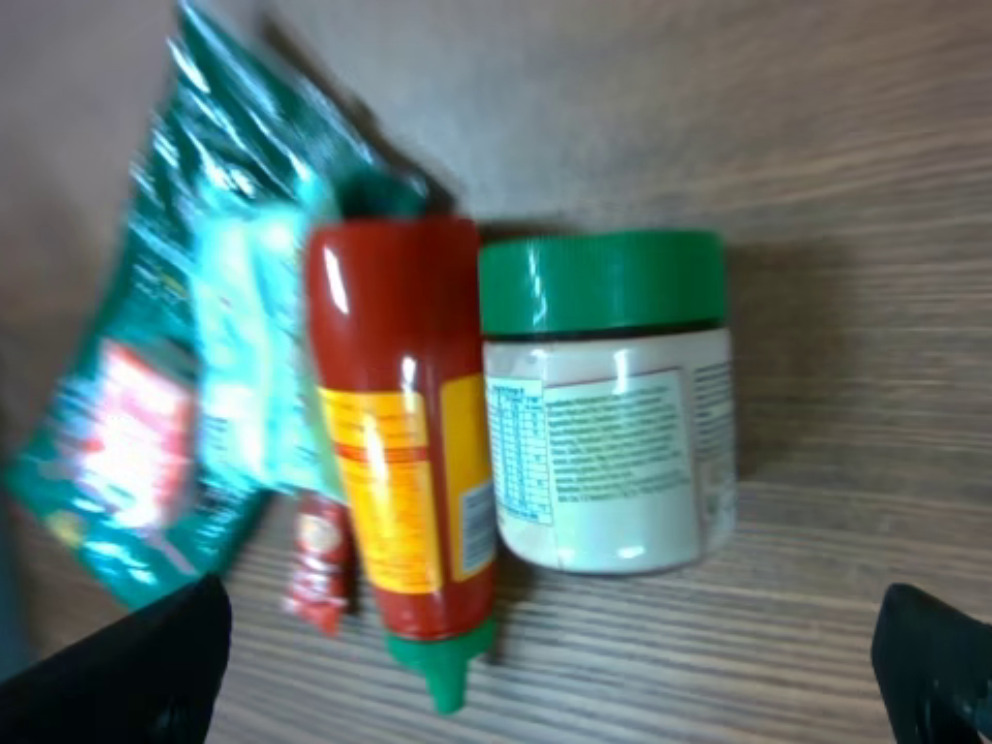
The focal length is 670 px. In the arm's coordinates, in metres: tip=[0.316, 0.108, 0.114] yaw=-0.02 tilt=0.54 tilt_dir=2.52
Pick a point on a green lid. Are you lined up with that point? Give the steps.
Green lid: at (621, 280)
Where the gripper would land: (690, 480)
Offset right in the picture ≈ -0.016 m
Offset up in the picture ≈ 0.048 m
Picture right, in the arm's axes = (cos(yaw), sin(yaw)) = (cos(-0.02), sin(-0.02)) = (1.000, -0.020)
Picture up, in the arm's axes = (-sin(yaw), cos(yaw)) = (0.020, 1.000)
Move = offset right * picture right + offset up * picture up = -0.016 * (1.000, -0.020) + 0.048 * (0.020, 1.000) = (-0.015, 0.048) m
Target = tip + move = (0.316, 0.108) + (-0.015, 0.048) = (0.301, 0.156) m
Distance to move = sqrt((-0.015)^2 + 0.048^2) = 0.050 m
Lined up (within 0.02 m)? 0.050 >= 0.02, so no
